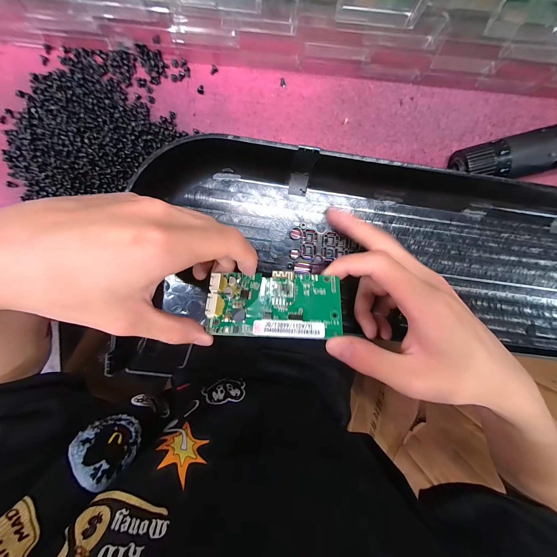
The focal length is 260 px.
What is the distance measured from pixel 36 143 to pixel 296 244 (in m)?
0.216

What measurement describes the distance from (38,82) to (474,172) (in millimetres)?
351

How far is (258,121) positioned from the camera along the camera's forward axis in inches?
8.50

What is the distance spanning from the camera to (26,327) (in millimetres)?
177

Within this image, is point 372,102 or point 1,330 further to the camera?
point 372,102

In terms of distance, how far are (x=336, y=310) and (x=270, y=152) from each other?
5.43 inches

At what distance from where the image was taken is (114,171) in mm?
205

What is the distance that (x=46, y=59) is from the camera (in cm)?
20.0

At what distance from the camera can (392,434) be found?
2.031ft

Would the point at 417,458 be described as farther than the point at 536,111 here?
Yes

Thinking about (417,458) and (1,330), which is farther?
(417,458)

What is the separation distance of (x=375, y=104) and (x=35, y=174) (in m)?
0.282

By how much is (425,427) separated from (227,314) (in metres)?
0.534

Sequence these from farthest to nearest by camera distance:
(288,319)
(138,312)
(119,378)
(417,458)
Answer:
(417,458)
(119,378)
(288,319)
(138,312)

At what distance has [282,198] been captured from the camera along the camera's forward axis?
0.727ft

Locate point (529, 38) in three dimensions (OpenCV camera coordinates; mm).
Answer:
(187, -179, 192)

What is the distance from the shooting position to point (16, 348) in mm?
189

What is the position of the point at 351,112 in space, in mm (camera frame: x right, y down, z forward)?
(62, -141, 218)

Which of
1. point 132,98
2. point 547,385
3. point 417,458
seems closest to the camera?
point 132,98

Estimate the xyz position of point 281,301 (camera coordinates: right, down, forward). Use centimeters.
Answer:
(0.2, 1.7, 18.6)

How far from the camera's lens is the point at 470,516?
26.0 centimetres

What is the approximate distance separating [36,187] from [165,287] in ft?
0.420

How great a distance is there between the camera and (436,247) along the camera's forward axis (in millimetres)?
233
